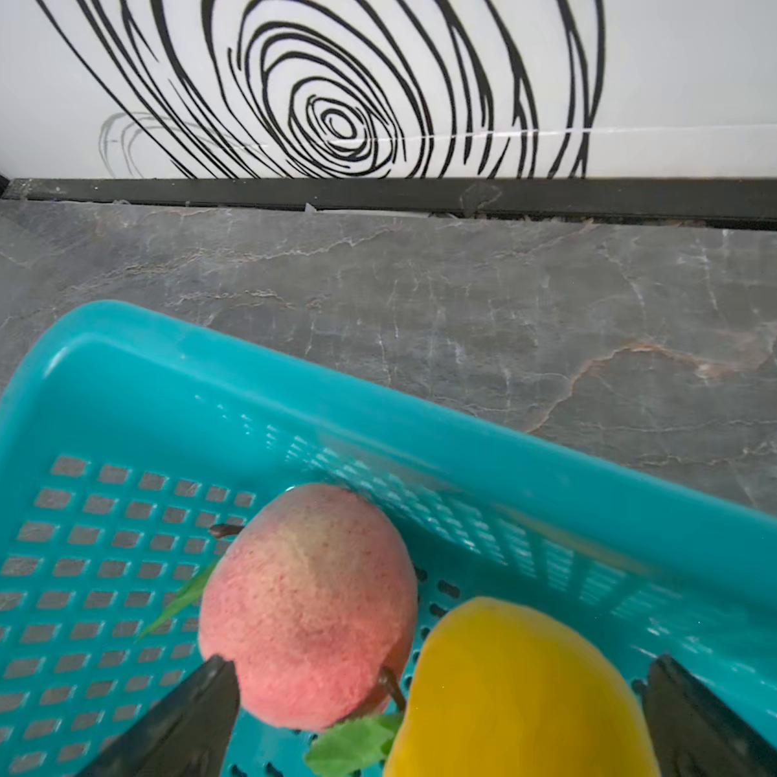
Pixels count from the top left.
The distance from the camera to the basket seen at [304, 403] comes out to 102 millimeters.
The lateral move that lines the hand up with the basket seen at [304, 403] is 37 millimeters to the left.
